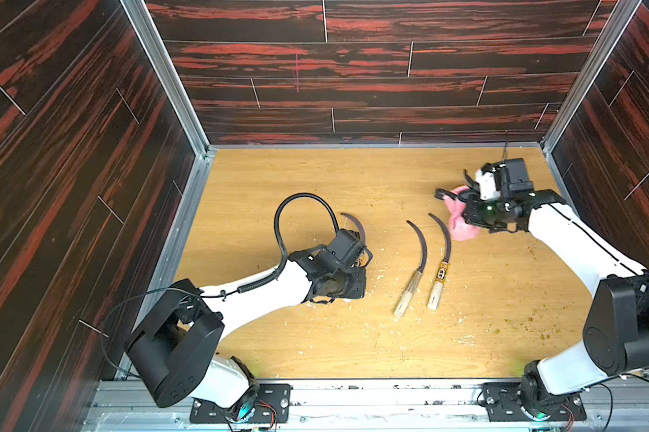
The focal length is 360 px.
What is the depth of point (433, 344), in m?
0.832
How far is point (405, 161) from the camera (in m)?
1.193
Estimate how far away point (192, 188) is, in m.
1.169
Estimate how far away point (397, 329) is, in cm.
85.0
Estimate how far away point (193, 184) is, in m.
1.182
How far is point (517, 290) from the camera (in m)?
0.915
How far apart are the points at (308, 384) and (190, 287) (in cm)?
45.3
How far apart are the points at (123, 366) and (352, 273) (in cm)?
59.2
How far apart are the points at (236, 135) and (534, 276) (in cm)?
99.6
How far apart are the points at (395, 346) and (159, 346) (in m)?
0.535
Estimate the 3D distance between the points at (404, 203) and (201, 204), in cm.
61.0
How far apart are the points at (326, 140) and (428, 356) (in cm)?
74.0
